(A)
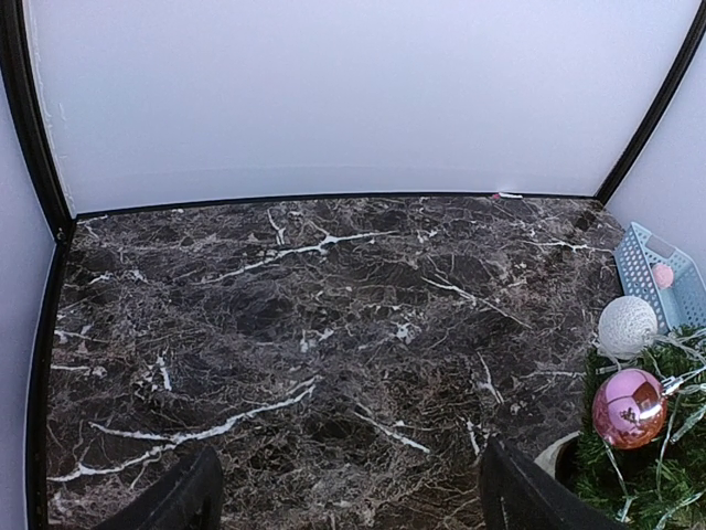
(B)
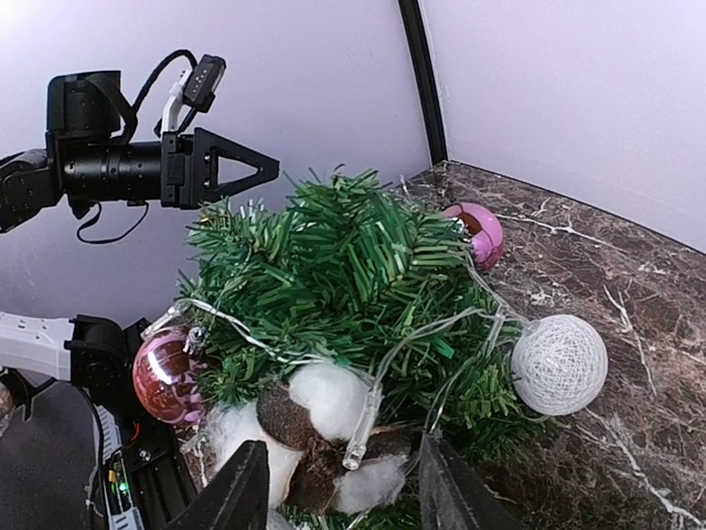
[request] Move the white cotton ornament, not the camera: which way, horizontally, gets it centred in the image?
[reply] right
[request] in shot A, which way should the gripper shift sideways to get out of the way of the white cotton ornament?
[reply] left
